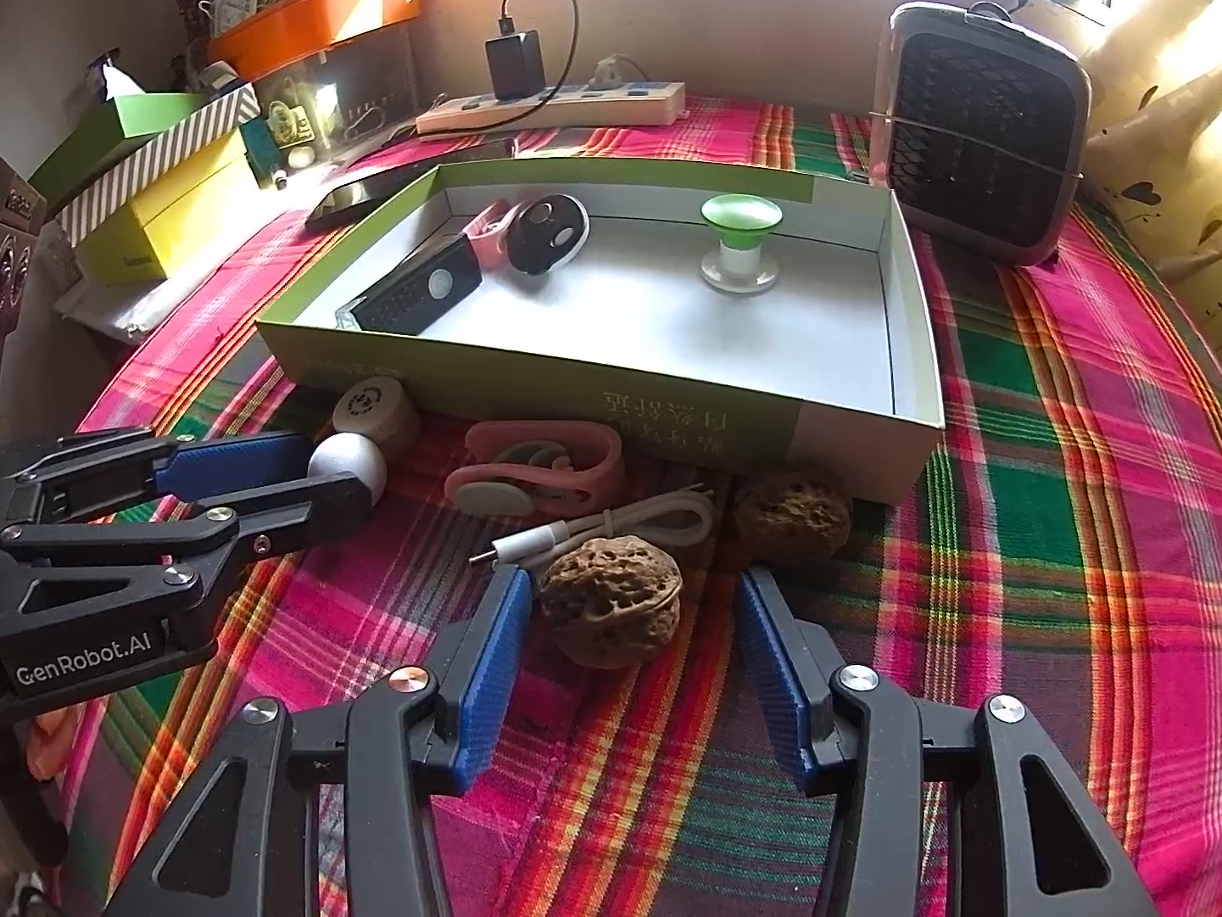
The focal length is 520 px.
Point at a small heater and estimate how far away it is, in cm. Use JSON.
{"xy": [981, 109], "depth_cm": 16.6}
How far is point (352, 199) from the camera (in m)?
0.305
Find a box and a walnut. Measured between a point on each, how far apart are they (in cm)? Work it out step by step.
Box: at (817, 370), depth ≈ 17.1 cm
Walnut: at (610, 595), depth ≈ 10.2 cm
Offset in the image plane ≈ 8.9 cm
Depth offset = 17.1 - 10.2 = 6.9 cm
Total distance = √(offset in the image plane² + depth offset²) = √(8.9² + 6.9²) = 11.3 cm
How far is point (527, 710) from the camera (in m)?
0.111
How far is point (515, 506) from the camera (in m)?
0.136
